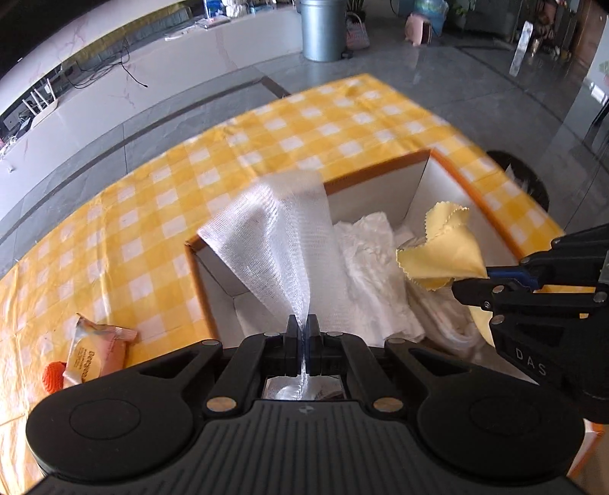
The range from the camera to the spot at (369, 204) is 23.7 cm.
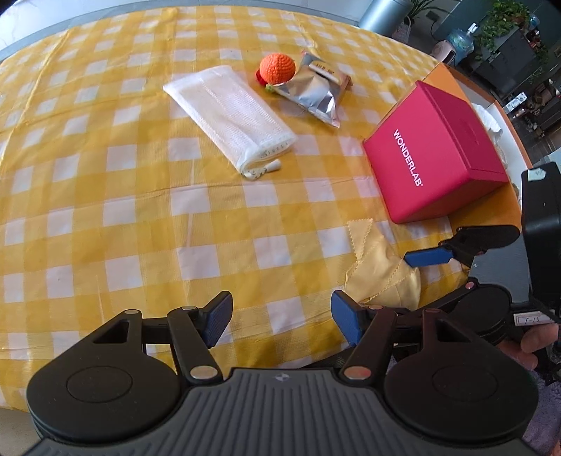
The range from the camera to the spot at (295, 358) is 20.5 cm.
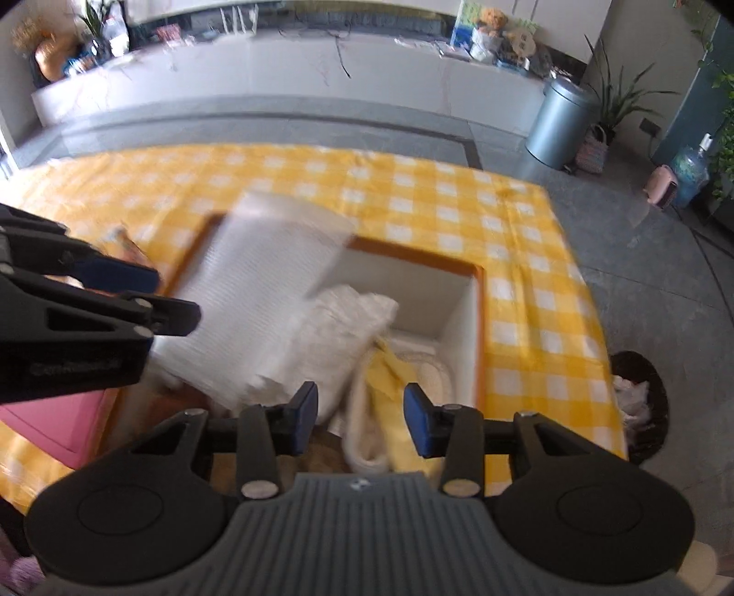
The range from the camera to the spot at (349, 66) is 127.4 cm.
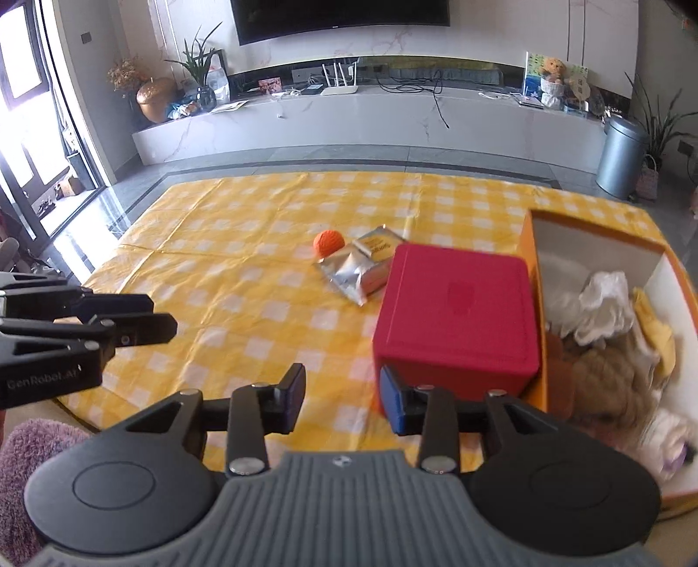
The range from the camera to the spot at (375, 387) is 31.5 cm.
